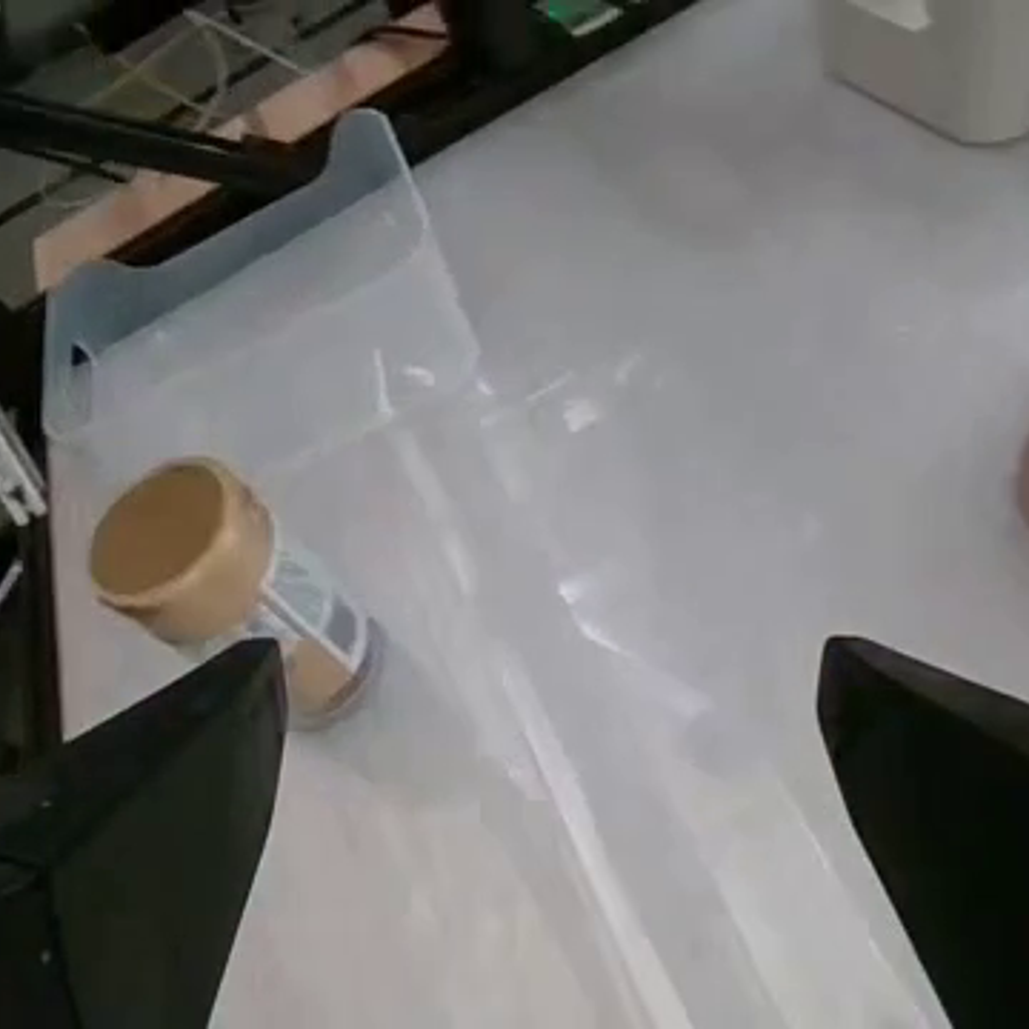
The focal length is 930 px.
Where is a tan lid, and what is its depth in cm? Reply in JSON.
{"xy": [181, 547], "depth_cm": 29.6}
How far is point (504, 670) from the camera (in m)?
0.36
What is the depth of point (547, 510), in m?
0.39
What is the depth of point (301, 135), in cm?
64.7
